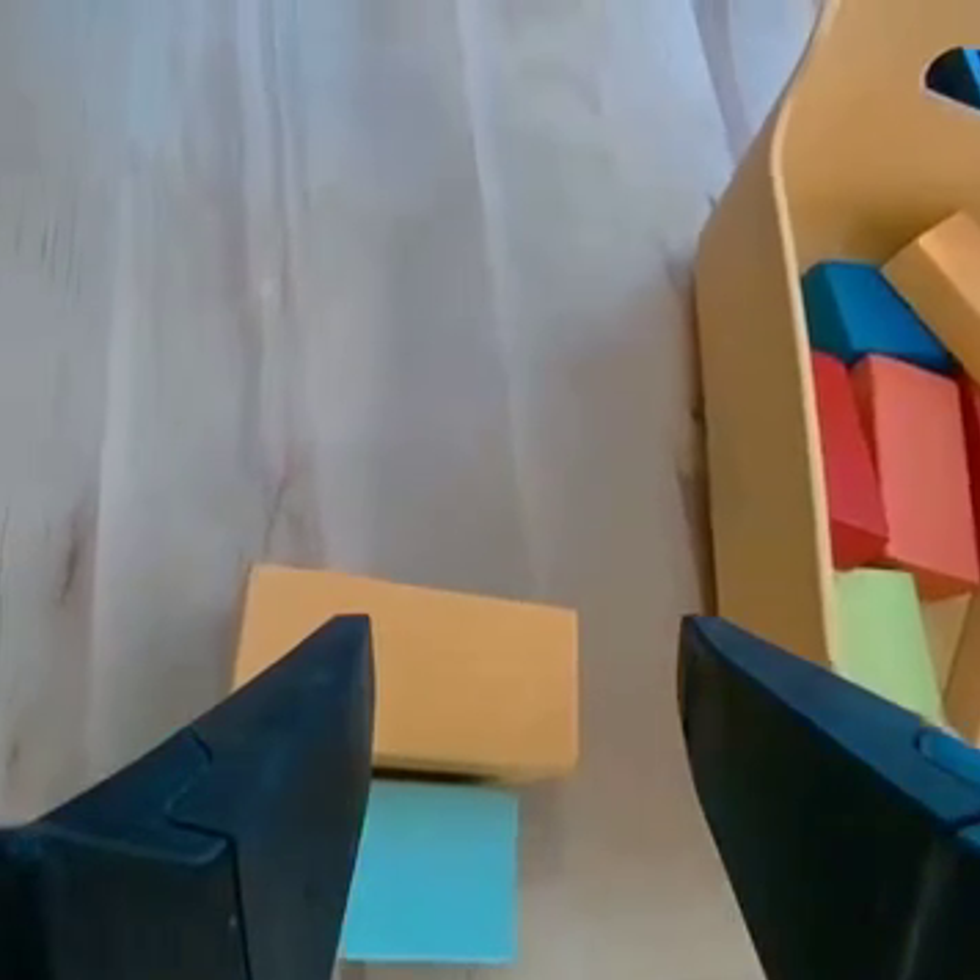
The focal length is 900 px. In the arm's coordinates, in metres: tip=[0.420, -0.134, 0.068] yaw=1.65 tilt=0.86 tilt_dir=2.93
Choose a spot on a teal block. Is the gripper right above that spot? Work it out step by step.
Teal block: at (430, 868)
Going straight down, the gripper lands at: (426, 727)
Gap right in the image ≈ 0.005 m
Gap up in the image ≈ -0.021 m
Image right, in the arm's axes = (cos(yaw), sin(yaw)) = (cos(1.65), sin(1.65)) = (-0.079, 0.997)
Image up, in the arm's axes = (-sin(yaw), cos(yaw)) = (-0.997, -0.079)
Move = gap right · image right + gap up · image up = 0.005 · (-0.079, 0.997) + (-0.021) · (-0.997, -0.079) = (0.021, 0.007) m
New position = tip + move = (0.420, -0.134) + (0.021, 0.007) = (0.441, -0.127) m
Length of the move = √(0.021² + 0.007²) = 0.022 m
Lined up (within 0.02 m)? 0.022 ≥ 0.02, so no
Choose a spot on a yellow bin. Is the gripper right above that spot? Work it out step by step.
Yellow bin: at (766, 414)
Going straight down, the gripper lands at: (426, 727)
Gap right in the image ≈ 0.072 m
Gap up in the image ≈ 0.069 m
Image right, in the arm's axes = (cos(yaw), sin(yaw)) = (cos(1.65), sin(1.65)) = (-0.079, 0.997)
Image up, in the arm's axes = (-sin(yaw), cos(yaw)) = (-0.997, -0.079)
Move = gap right · image right + gap up · image up = 0.072 · (-0.079, 0.997) + 0.069 · (-0.997, -0.079) = (-0.074, 0.066) m
New position = tip + move = (0.420, -0.134) + (-0.074, 0.066) = (0.346, -0.068) m
Length of the move = √((-0.074)² + 0.066²) = 0.099 m
Lined up (within 0.02 m)? 0.099 ≥ 0.02, so no
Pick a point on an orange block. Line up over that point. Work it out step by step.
Orange block: at (411, 675)
Going straight down, the gripper lands at: (426, 727)
Gap right in the image ≈ -0.003 m
Gap up in the image ≈ 0.008 m
Image right, in the arm's axes = (cos(yaw), sin(yaw)) = (cos(1.65), sin(1.65)) = (-0.079, 0.997)
Image up, in the arm's axes = (-sin(yaw), cos(yaw)) = (-0.997, -0.079)
Move = gap right · image right + gap up · image up = -0.003 · (-0.079, 0.997) + 0.008 · (-0.997, -0.079) = (-0.008, -0.004) m
New position = tip + move = (0.420, -0.134) + (-0.008, -0.004) = (0.412, -0.138) m
Length of the move = √((-0.008)² + (-0.004)²) = 0.009 m
Lined up before the move (within 0.02 m)? 0.009 < 0.02, so yes
